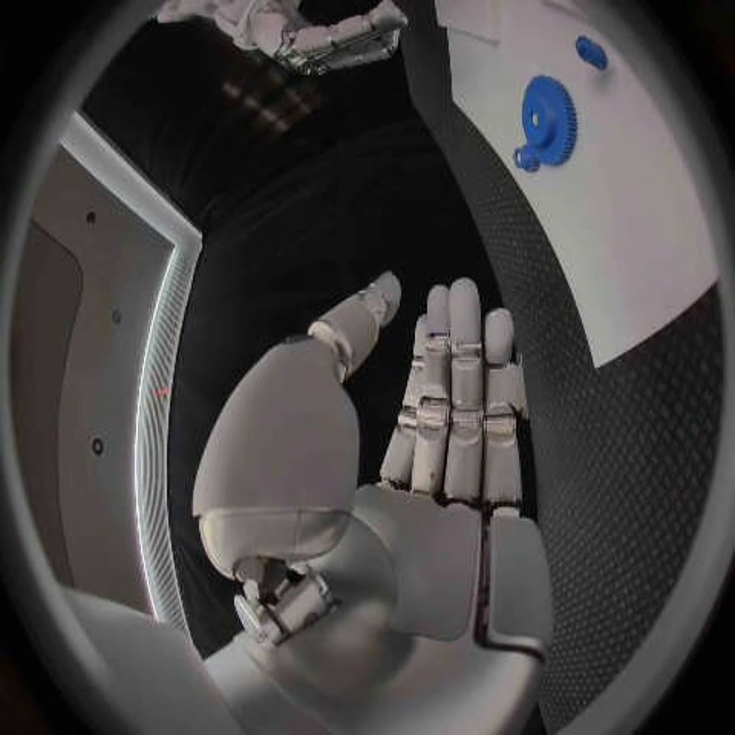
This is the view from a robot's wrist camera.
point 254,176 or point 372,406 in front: Point 372,406
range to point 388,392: 60.9cm
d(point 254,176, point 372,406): 145.7cm
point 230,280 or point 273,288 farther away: Point 230,280
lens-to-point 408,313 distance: 68.1cm
